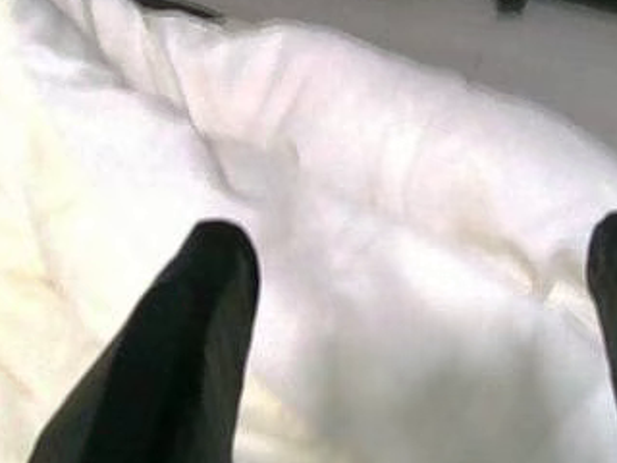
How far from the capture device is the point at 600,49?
2.950ft

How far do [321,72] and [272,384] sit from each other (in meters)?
0.134

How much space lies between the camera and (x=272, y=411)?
25.7cm

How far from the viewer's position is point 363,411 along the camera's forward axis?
0.253 metres

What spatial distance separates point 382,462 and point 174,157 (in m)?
0.126

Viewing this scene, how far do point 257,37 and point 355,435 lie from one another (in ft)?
0.599

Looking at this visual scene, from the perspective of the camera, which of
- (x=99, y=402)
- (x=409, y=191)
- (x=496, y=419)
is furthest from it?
(x=409, y=191)

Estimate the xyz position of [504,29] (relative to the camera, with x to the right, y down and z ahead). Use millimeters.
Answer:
(241, -248, 940)

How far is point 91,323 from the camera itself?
285mm

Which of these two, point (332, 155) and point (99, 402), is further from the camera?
point (332, 155)

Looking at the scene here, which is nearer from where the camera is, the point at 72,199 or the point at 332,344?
the point at 332,344

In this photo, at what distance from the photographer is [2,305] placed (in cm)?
31.2

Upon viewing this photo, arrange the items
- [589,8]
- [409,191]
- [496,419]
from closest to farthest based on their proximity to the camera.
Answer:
1. [496,419]
2. [409,191]
3. [589,8]

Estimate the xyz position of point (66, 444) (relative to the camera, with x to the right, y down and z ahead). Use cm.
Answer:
(-2.0, 1.8, 7.1)

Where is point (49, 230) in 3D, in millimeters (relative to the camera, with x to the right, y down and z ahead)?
(-93, -1, 296)

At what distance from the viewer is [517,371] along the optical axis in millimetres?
255

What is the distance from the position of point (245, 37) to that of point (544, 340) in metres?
0.189

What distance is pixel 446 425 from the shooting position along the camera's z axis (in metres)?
0.252

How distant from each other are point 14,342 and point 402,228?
0.488ft

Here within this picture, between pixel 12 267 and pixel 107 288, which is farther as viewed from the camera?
pixel 12 267

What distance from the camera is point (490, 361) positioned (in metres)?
0.256

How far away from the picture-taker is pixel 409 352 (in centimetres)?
25.7

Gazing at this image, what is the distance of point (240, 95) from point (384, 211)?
85 millimetres
